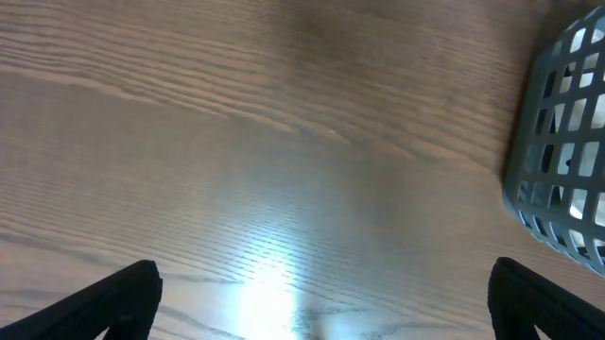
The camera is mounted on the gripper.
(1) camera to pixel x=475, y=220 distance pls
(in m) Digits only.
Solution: 0.350
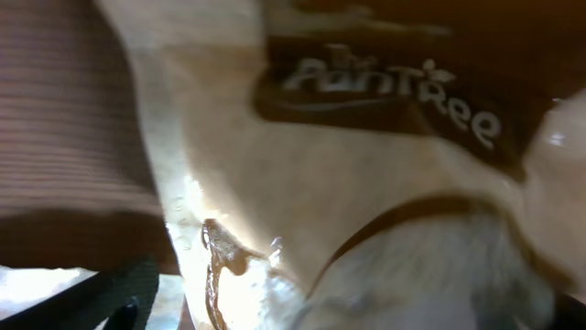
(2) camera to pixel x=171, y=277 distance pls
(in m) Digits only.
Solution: 0.130
